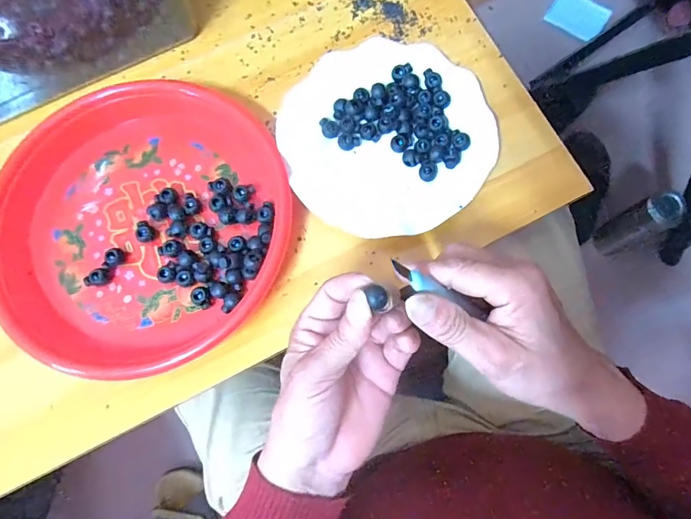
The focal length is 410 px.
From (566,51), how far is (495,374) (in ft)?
3.258

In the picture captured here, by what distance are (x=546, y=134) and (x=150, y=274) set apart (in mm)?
373

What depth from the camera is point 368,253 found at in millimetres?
360

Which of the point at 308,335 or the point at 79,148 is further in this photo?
the point at 79,148

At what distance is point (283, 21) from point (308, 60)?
0.174 feet

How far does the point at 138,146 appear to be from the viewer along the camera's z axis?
0.401m

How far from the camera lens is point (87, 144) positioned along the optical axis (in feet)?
1.310

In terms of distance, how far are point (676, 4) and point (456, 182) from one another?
784 mm

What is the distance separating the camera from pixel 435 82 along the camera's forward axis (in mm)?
365

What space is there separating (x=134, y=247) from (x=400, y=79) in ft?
0.918

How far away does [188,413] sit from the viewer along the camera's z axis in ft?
1.403

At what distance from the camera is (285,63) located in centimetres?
41.5

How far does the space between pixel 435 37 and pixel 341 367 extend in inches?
13.17

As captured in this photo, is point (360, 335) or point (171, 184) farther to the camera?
point (171, 184)

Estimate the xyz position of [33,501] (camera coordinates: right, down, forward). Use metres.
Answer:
(-0.480, 0.377, 0.687)

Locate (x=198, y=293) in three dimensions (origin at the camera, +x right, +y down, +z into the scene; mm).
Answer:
(-120, 28, 354)

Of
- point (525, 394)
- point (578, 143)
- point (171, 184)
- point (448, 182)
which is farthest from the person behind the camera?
point (578, 143)

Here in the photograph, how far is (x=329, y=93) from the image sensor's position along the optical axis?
0.380m

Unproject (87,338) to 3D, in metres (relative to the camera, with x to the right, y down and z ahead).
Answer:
(-0.207, 0.064, 0.355)

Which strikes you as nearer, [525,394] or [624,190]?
[525,394]

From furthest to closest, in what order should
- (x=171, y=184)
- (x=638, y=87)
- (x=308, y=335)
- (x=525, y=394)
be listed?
(x=638, y=87) → (x=171, y=184) → (x=308, y=335) → (x=525, y=394)

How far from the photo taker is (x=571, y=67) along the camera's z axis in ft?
2.782

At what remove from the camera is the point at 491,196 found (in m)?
0.365
